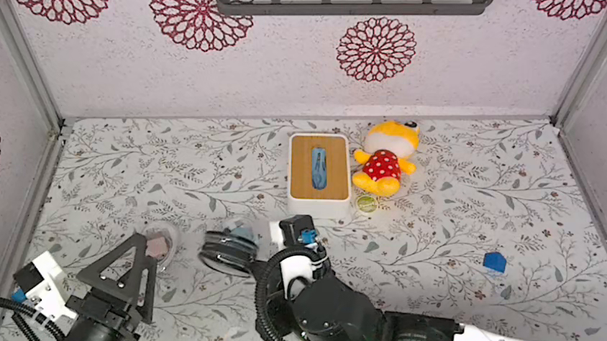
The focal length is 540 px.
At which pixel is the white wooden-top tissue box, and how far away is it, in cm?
(320, 163), 111.1 cm
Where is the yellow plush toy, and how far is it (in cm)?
(385, 159), 108.4 cm
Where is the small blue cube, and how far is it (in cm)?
(494, 260), 100.4 cm
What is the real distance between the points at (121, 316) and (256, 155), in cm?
66.2
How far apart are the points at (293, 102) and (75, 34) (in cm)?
49.2
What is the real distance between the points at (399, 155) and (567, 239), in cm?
35.9
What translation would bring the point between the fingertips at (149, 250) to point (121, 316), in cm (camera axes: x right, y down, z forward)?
-0.7, 5.5, -8.8
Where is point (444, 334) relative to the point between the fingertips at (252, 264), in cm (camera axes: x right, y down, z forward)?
19.7, 3.6, -18.0
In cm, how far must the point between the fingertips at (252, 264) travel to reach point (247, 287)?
29.3
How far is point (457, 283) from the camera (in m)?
0.978
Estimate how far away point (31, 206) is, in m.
1.142
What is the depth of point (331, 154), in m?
1.106
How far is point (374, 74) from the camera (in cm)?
120.6
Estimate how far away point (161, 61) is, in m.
1.155
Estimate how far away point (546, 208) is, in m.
1.087
